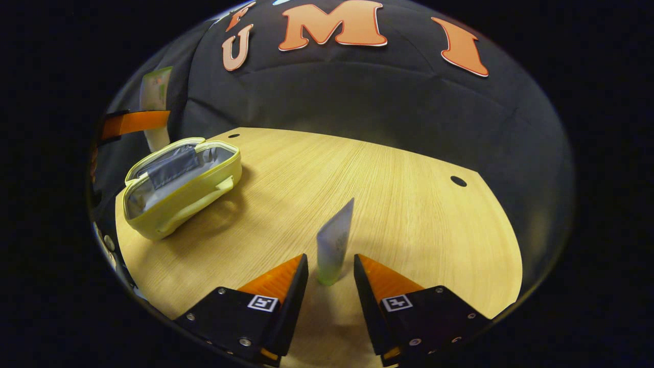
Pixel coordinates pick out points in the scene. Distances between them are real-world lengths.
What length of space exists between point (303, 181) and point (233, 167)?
148mm

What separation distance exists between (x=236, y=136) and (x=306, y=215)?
0.605 m

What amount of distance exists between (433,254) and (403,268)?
0.191ft

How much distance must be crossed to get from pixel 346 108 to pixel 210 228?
532 millimetres

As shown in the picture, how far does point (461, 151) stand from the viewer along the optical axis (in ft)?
1.335

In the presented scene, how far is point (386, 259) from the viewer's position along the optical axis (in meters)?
0.193

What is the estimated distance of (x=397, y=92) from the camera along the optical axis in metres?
0.377

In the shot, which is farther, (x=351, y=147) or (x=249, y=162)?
(x=351, y=147)

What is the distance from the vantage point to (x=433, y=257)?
0.615 feet

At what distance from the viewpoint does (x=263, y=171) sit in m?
0.372

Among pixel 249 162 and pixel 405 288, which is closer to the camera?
pixel 405 288

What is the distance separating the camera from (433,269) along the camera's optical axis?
171mm

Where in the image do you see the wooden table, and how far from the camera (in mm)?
(409,204), 288 mm

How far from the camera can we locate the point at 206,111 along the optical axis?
0.646m

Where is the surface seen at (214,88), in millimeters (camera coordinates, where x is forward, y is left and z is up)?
(568, 647, 637)

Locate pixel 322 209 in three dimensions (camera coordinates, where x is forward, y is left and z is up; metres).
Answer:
(0.275, 0.012, -0.040)

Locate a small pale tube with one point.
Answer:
(335, 248)

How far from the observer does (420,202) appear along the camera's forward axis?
0.292m

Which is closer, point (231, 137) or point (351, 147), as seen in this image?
point (351, 147)
